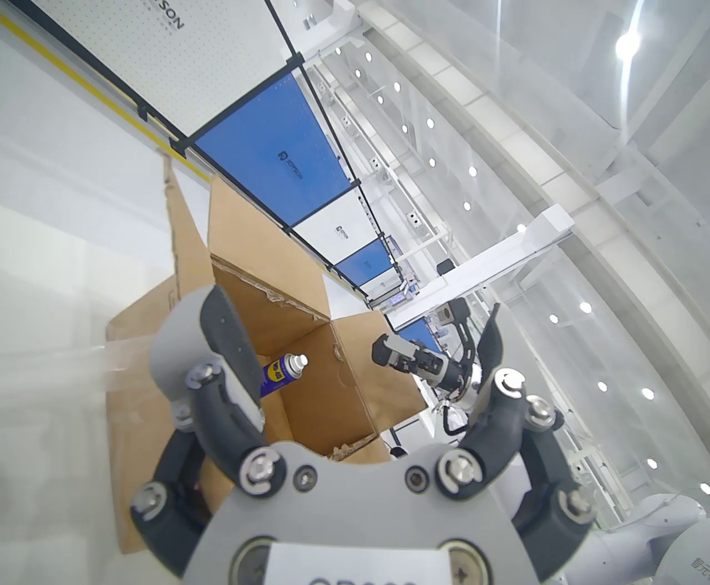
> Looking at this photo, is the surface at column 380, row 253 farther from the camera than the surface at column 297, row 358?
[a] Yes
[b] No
[a]
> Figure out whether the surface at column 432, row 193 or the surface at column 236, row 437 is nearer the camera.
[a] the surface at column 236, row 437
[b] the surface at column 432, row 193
[a]
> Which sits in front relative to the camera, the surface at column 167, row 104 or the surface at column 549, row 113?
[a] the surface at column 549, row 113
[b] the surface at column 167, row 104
[b]
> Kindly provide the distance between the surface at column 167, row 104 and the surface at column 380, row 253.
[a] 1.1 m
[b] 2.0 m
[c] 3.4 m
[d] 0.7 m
[c]
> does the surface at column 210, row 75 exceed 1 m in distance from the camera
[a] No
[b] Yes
[b]
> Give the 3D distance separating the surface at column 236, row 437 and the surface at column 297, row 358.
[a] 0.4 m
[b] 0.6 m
[a]
